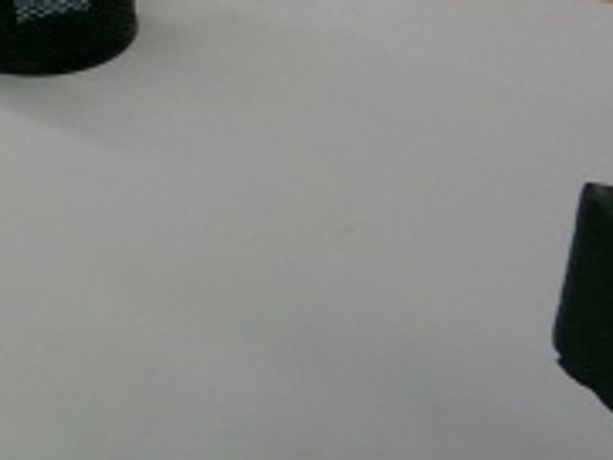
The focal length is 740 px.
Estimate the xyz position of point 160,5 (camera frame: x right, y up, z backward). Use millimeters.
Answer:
(-68, 107, -336)

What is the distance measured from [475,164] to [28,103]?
6.48 inches

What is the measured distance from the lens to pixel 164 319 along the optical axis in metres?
0.200

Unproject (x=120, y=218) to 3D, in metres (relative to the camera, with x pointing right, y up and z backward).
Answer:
(-0.059, 0.003, -0.227)

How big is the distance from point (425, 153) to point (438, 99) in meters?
0.038

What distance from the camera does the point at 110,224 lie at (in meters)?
0.224

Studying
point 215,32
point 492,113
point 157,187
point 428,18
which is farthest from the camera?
point 428,18

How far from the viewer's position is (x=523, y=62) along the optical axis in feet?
1.087

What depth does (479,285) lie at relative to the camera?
22.8 cm

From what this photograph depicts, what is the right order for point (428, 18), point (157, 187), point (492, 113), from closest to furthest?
point (157, 187) → point (492, 113) → point (428, 18)

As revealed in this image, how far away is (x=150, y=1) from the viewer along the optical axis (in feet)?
1.112

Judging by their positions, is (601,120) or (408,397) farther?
(601,120)

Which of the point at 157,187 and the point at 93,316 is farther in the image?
the point at 157,187

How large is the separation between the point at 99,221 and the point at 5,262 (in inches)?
1.27

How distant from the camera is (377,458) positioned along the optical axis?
0.597ft

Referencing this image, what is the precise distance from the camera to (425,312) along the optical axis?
21.8 cm

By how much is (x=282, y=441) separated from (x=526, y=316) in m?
0.082

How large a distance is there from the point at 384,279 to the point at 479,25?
178 mm

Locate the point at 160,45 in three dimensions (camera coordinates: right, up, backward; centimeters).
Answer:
(-6.3, 8.0, -30.9)

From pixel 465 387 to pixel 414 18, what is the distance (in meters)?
0.204

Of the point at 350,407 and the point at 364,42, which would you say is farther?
the point at 364,42

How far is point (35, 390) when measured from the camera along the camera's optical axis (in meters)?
0.178

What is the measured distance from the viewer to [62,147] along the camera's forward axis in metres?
0.248
